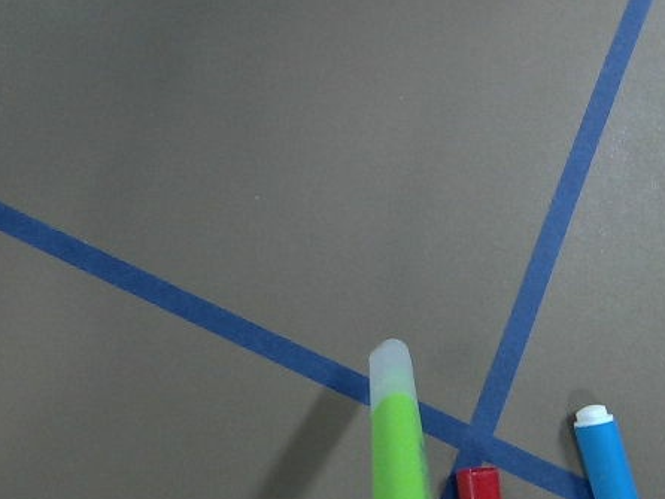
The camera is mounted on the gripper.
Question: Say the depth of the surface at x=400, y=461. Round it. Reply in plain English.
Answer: Measured from the camera, the surface at x=400, y=461 is 0.18 m away.

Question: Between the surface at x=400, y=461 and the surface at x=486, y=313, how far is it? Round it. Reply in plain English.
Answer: The surface at x=486, y=313 and the surface at x=400, y=461 sit about 0.11 m from each other.

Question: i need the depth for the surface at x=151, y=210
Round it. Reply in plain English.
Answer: From the lens, the surface at x=151, y=210 is about 0.28 m away.

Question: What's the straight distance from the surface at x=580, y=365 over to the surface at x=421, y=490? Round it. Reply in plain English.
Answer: The direct distance between the surface at x=580, y=365 and the surface at x=421, y=490 works out to 0.13 m.

